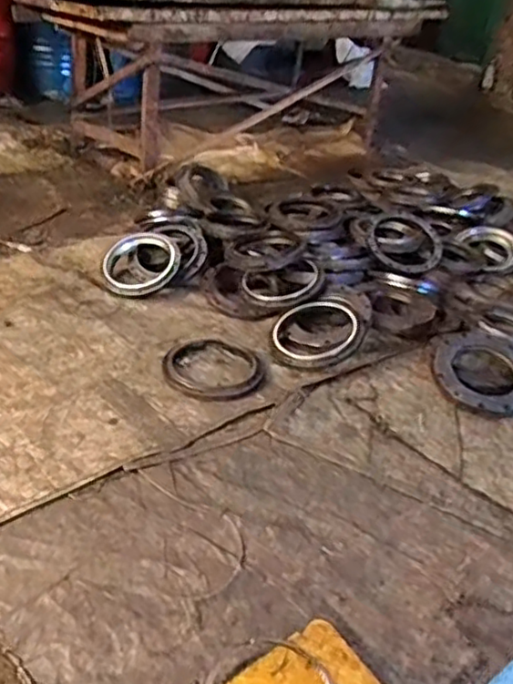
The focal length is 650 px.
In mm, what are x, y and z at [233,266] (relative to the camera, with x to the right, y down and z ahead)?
(-56, -177, 1545)

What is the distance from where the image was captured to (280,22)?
176.1 cm

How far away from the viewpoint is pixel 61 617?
904mm

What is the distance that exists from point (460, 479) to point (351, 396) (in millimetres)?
264

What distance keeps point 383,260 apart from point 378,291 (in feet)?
0.369

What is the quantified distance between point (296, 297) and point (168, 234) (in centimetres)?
37.8

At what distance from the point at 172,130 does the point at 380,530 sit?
1.487m

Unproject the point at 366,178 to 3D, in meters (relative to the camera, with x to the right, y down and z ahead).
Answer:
(0.310, -0.464, 1.895)

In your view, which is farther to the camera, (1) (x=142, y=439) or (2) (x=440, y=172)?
(2) (x=440, y=172)

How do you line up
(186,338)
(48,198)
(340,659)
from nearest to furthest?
(340,659), (186,338), (48,198)

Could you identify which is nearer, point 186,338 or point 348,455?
point 348,455

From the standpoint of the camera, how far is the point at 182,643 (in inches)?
35.22

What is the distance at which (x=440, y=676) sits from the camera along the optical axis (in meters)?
0.934

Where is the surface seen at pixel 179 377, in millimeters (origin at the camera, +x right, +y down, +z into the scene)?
(-162, 76, 1351)

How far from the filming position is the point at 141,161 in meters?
2.008

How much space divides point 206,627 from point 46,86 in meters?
2.247

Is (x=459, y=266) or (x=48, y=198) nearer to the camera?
(x=459, y=266)

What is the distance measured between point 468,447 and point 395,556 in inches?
12.70

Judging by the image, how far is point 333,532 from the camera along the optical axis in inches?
43.29

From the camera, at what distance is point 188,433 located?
4.019 feet

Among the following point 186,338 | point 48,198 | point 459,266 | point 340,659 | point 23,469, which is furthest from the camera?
point 48,198

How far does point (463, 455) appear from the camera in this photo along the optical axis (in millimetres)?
1279

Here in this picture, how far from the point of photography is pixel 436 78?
2.348 metres
